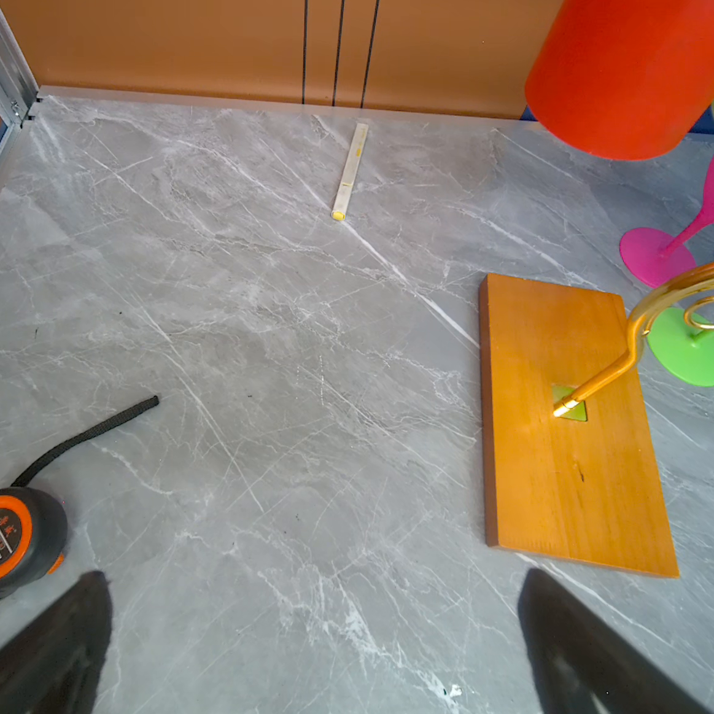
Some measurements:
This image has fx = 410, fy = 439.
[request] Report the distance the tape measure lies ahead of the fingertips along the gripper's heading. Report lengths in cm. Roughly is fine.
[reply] 12 centimetres.
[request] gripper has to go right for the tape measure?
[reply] No.
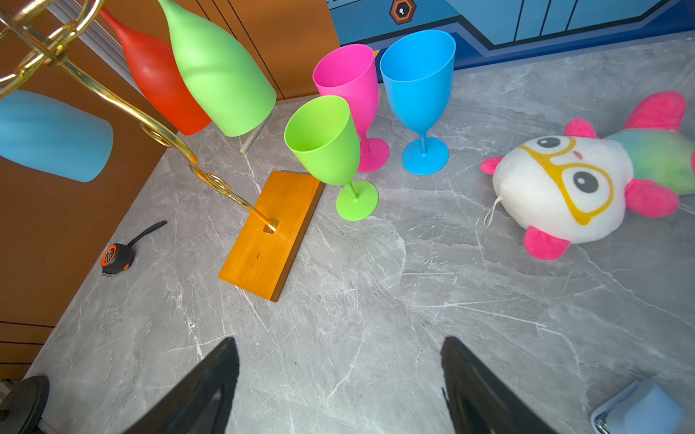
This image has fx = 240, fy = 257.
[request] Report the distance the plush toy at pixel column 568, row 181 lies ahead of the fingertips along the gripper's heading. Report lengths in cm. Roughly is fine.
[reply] 16 centimetres.
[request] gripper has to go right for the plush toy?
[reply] Yes.
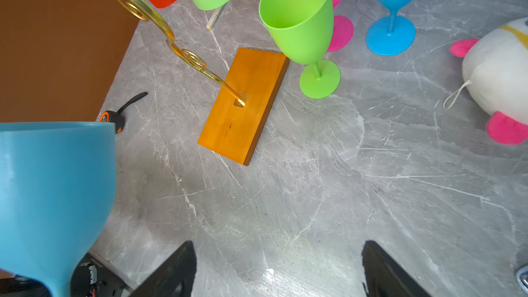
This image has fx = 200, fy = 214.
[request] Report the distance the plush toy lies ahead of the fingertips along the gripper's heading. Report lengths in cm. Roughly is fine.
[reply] 15 centimetres.
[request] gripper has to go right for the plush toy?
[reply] Yes.
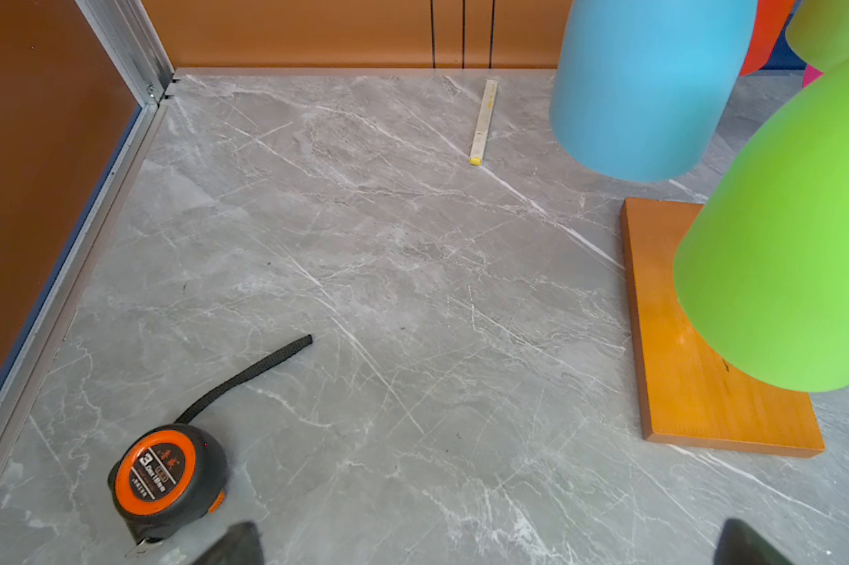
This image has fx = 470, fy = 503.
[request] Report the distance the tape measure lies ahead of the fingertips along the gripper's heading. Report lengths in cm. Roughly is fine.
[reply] 14 centimetres.
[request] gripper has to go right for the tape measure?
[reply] No.
